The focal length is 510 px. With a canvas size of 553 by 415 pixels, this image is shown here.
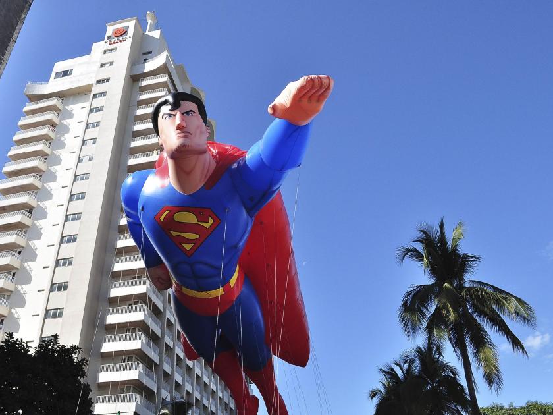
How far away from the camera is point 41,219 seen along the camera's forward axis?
34162 mm

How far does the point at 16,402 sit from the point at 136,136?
89.8 feet

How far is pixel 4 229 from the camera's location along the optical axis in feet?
113

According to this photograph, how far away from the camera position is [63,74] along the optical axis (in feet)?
136

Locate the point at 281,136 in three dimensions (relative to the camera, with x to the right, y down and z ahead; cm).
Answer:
(8, -126, 911)

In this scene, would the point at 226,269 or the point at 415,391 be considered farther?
the point at 415,391

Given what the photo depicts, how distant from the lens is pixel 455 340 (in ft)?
47.2

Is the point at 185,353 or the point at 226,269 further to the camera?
the point at 185,353

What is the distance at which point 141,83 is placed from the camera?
38.0 m

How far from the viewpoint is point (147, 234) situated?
1023 centimetres

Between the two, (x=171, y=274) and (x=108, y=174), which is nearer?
(x=171, y=274)

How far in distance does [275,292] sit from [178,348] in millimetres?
23778

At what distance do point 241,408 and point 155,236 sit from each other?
4.53 m

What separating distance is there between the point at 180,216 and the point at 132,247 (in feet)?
76.7

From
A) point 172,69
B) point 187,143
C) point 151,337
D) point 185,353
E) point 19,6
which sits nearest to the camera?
point 187,143

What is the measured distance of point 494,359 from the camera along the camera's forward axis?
1360 cm

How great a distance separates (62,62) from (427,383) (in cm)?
3883

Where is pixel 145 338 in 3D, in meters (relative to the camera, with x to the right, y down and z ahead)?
(-7.30, 7.29, 28.27)

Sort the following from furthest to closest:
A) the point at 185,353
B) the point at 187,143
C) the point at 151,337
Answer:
the point at 151,337, the point at 185,353, the point at 187,143

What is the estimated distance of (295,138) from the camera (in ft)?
29.9

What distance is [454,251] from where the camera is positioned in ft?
51.4

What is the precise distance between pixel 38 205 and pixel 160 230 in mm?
28705

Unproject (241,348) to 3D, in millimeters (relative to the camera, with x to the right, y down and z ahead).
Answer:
(-776, 3157, 11437)
